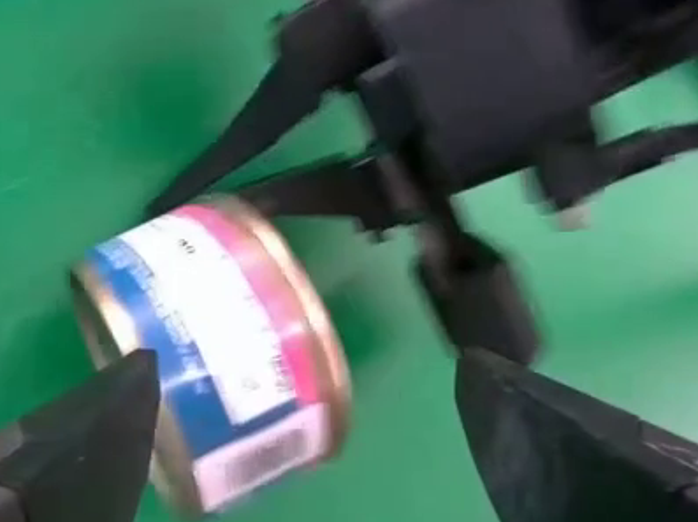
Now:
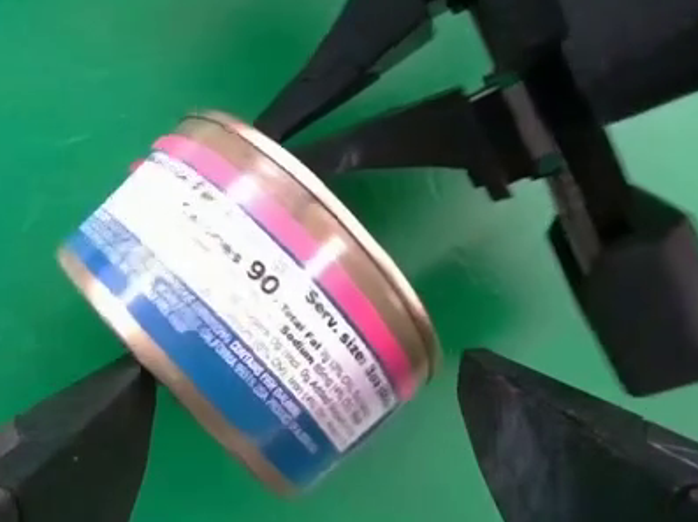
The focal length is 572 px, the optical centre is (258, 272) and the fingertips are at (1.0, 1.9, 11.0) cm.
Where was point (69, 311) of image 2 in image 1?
[8, 348]
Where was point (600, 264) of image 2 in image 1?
[458, 291]
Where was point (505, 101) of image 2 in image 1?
[379, 167]
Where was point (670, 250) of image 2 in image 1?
[498, 282]
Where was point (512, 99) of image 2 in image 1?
[383, 166]
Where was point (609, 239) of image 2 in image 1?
[463, 272]
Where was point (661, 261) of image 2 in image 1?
[494, 290]
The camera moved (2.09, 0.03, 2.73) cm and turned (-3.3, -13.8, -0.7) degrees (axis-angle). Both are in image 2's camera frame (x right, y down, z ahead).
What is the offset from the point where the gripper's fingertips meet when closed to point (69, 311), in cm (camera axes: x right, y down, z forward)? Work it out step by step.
Same point in image 1: (8, 348)
Lens distortion: small
Without the rotation = (8, 348) rotated by (3.3, 13.8, 0.7) degrees = (159, 308)
Disparity in x = 159 - 69 = 90 px
Pixels from centre = 159 - 258 = -99 px
Depth = (focal length · move right - pixels from centre · move ahead) / disparity = (572 · 2.09 - (-99) · 2.73) / 90 = (1195.48 - (-270.27)) / 90 = 1465.75 / 90 = 16.3 cm
Right of the camera = (x - centre x) · depth / focal length = (69 - 258) · 16.3 / 572 = -5.4 cm
Down from the camera = (y - centre y) · depth / focal length = (311 - 272) · 16.3 / 572 = 1.1 cm
Offset = (right, down, depth) - fingertips = (-5.4, 1.1, 16.3) - (1.0, 1.9, 11.0) = (-6.4, -0.8, 5.3) cm
Between the fingers? no
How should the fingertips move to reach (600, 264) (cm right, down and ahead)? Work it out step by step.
Same point in image 1: (458, 291)
Lens distortion: small, but the shift is too small to rely on once the turn is undone
Depth by eye ≈ 12.8 cm
Right of the camera = (x - centre x) · depth / focal length = (600 - 258) · 12.8 / 572 = 7.7 cm
Down from the camera = (y - centre y) · depth / focal length = (264 - 272) · 12.8 / 572 = -0.2 cm
Offset = (right, down, depth) - fingertips = (7.7, -0.2, 12.8) - (1.0, 1.9, 11.0) = (6.7, -2.1, 1.8) cm
Between the fingers? no
